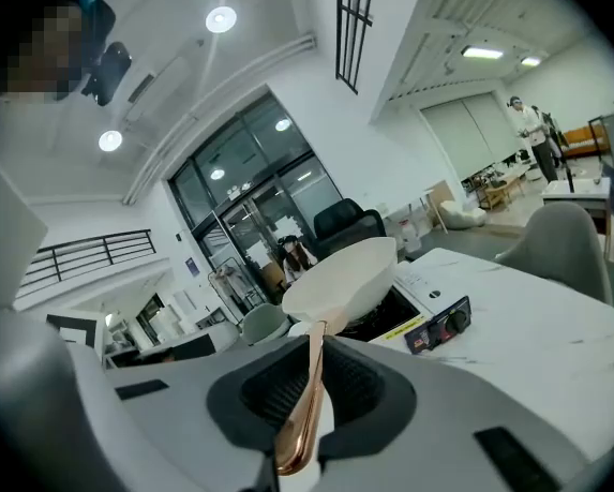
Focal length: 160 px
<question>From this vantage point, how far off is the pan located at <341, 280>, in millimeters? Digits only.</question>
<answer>446</answer>
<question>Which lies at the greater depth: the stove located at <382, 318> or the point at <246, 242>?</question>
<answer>point at <246, 242></answer>
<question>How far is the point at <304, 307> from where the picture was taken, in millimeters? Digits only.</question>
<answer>387</answer>
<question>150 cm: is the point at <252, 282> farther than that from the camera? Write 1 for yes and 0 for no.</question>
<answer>1</answer>
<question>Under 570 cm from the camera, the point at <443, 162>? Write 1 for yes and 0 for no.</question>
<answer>1</answer>
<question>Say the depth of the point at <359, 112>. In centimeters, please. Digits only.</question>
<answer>244.3</answer>
